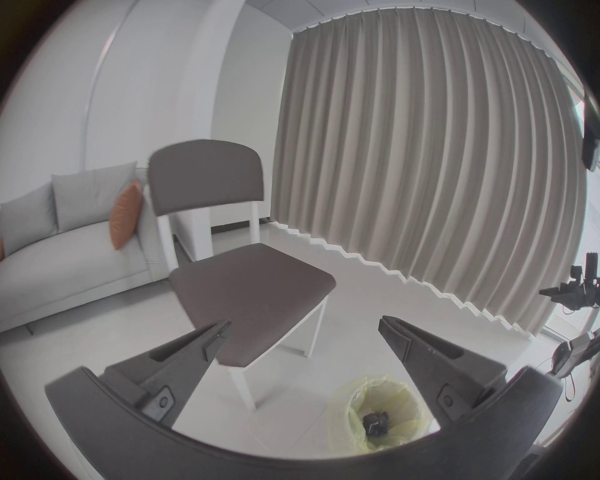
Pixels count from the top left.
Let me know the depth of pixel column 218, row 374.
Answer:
About 50.1cm from the camera.
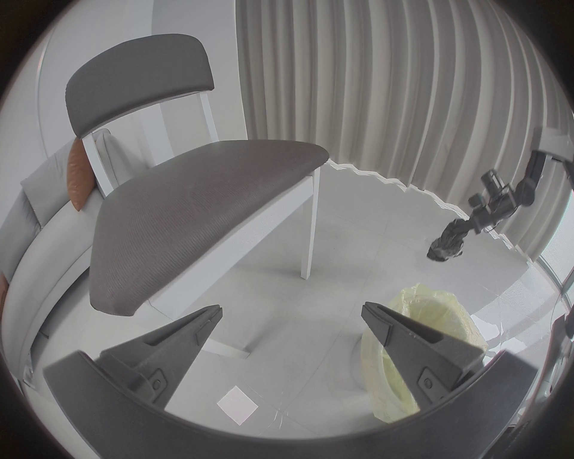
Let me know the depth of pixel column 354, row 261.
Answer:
About 61.2cm from the camera.
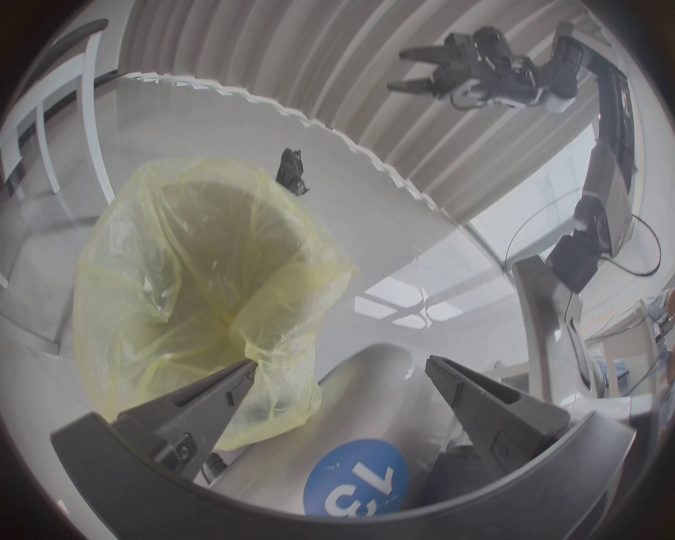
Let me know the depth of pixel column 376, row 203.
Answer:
About 85.6cm from the camera.
